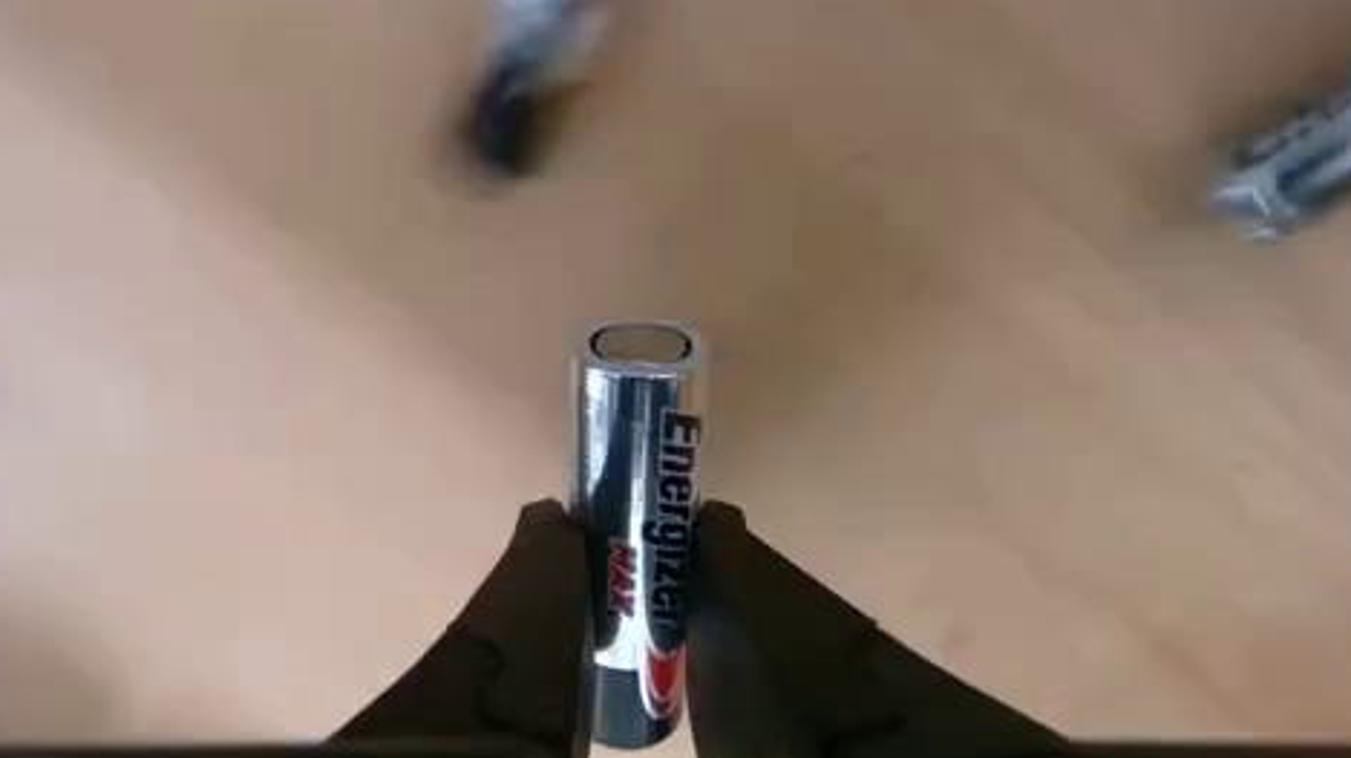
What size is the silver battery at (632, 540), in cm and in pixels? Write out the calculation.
True size ≈ 4.5 cm
Endpoints: (625, 748), (641, 325)
Size in the image = √((641 − 625)² + (748 − 325)²) = 423 px
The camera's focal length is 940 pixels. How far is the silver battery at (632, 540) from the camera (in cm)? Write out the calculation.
Distance = focal length × true size / size in the image = 940 × 4.5 / 423 = 10.0 cm
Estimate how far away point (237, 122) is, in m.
0.108
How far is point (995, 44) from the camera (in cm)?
8.6
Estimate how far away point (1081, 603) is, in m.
0.116
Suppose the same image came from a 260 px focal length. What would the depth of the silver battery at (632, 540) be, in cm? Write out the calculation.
Distance = focal length × true size / size in the image = 260 × 4.5 / 423 = 2.8 cm
